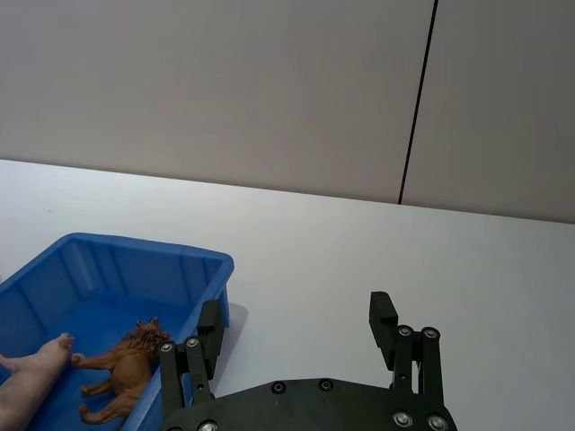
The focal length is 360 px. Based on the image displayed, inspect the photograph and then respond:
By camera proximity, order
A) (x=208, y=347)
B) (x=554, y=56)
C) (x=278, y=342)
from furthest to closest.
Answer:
1. (x=554, y=56)
2. (x=278, y=342)
3. (x=208, y=347)

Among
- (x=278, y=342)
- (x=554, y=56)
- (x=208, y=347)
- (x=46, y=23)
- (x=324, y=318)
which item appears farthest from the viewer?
(x=46, y=23)

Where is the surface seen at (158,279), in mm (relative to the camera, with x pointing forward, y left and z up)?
(342, 124, -62)

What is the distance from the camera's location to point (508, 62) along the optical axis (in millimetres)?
397

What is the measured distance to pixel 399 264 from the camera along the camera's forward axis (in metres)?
0.411

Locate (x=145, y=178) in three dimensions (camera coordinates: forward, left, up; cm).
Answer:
(57.7, 22.9, 6.2)

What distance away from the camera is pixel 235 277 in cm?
39.7

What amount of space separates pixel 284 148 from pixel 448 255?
0.268 meters

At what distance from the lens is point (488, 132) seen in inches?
17.49

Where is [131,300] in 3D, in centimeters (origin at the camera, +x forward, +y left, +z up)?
(36.0, 15.8, -8.6)

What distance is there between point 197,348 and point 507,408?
0.859 feet

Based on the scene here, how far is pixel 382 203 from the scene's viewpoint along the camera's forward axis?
0.508 m

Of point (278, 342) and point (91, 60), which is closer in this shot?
point (278, 342)

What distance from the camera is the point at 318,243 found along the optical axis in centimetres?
44.4

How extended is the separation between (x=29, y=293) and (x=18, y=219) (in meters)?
0.255

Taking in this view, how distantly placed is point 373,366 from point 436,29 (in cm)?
36.9

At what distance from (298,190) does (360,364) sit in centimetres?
30.8

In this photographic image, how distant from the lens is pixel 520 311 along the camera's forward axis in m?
0.349

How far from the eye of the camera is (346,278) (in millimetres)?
393

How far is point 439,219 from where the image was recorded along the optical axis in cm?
47.5

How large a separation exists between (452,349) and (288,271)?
0.591 ft

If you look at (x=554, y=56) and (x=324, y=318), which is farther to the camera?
(x=554, y=56)
